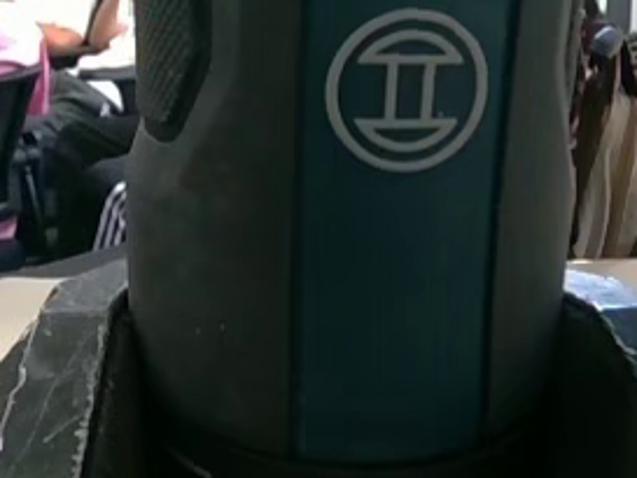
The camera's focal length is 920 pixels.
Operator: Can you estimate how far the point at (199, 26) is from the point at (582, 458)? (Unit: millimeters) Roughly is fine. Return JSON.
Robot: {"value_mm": 47}
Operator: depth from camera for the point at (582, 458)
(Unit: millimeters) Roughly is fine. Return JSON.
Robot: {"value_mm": 78}
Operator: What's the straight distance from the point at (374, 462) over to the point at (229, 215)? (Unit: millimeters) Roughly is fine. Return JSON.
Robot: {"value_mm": 23}
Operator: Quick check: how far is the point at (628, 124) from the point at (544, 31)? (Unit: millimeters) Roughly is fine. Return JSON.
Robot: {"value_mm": 1023}
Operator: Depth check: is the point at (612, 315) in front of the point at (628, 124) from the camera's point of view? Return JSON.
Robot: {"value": true}
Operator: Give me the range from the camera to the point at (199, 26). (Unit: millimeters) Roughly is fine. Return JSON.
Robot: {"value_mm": 63}
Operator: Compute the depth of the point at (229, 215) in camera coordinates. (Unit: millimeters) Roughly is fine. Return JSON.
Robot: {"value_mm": 67}
